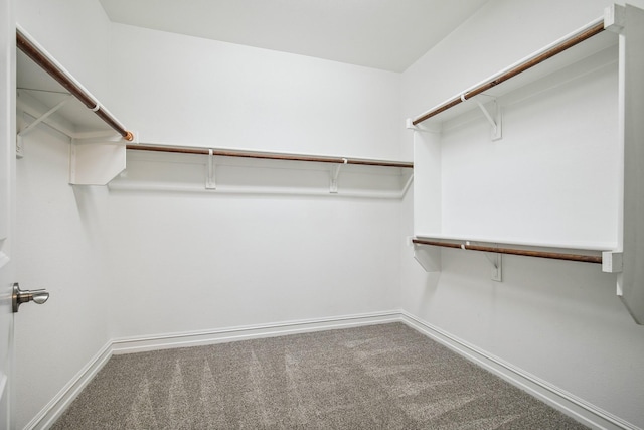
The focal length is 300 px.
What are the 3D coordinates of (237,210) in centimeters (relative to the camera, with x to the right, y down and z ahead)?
(-68, -3, 241)

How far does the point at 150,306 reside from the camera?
222 centimetres

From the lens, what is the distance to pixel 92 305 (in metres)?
1.90

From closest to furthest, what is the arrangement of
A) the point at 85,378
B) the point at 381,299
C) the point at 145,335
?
the point at 85,378 → the point at 145,335 → the point at 381,299

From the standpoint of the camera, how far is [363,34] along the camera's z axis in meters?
2.33

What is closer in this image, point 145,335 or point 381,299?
point 145,335

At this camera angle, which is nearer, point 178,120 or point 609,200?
point 609,200

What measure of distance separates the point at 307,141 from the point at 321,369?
69.4 inches

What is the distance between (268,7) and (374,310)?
2555 millimetres

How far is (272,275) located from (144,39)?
2.04m

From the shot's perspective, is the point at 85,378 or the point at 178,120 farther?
the point at 178,120

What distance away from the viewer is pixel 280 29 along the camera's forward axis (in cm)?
226

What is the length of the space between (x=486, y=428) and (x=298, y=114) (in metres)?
2.40

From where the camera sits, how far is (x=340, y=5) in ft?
6.62

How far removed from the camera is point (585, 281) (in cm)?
145

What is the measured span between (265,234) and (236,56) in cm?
146

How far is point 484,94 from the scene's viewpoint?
69.7 inches

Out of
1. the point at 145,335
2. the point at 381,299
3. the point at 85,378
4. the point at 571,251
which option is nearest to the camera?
the point at 571,251

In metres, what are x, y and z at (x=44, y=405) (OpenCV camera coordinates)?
(-1.29, 0.88, 1.39)

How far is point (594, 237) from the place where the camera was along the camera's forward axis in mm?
1408

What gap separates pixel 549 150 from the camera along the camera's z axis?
1600 mm

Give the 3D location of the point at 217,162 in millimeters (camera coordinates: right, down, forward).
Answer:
(-817, -410, 2348)

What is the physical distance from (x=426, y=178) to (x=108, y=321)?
254 centimetres
